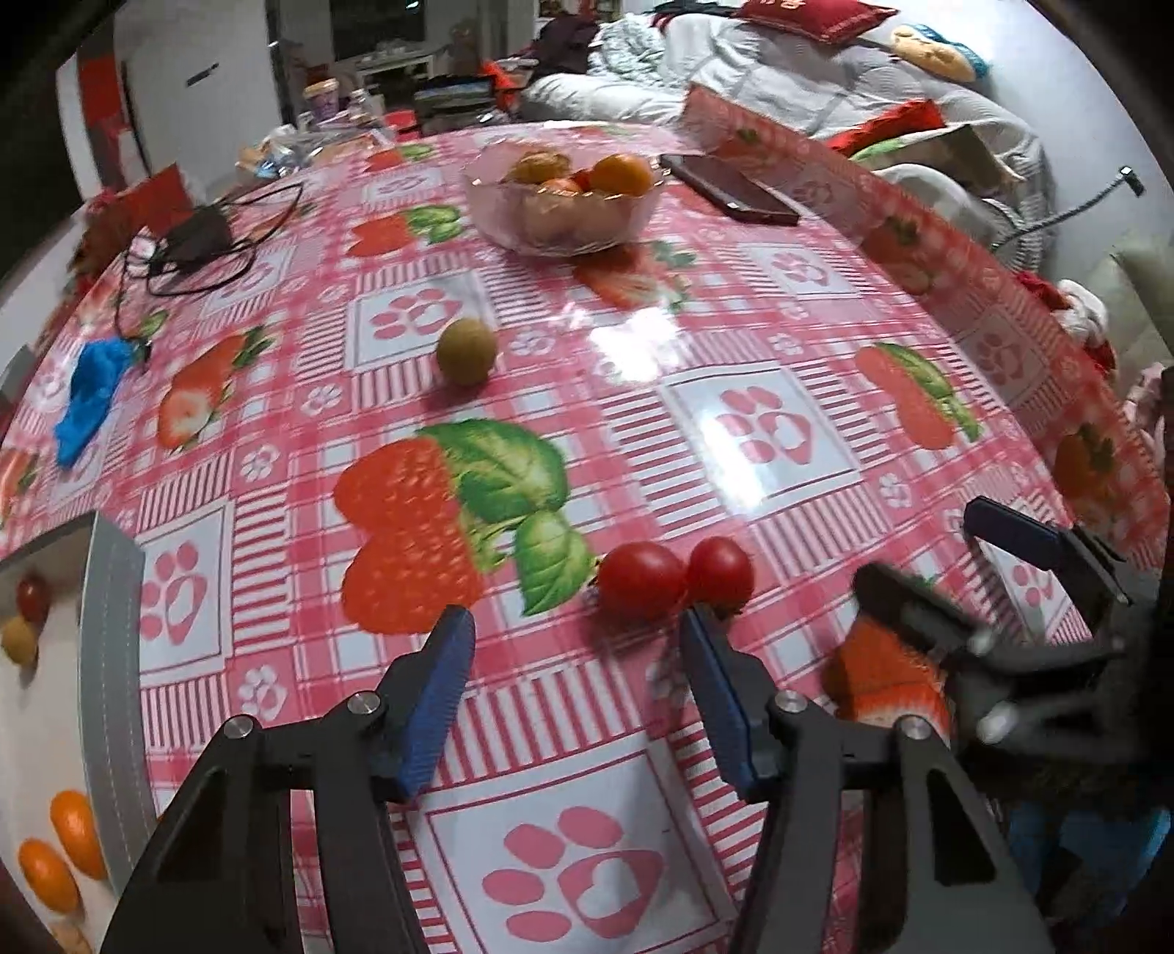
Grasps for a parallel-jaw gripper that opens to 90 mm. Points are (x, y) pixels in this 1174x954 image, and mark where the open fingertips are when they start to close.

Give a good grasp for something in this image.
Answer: [[414, 376], [523, 354]]

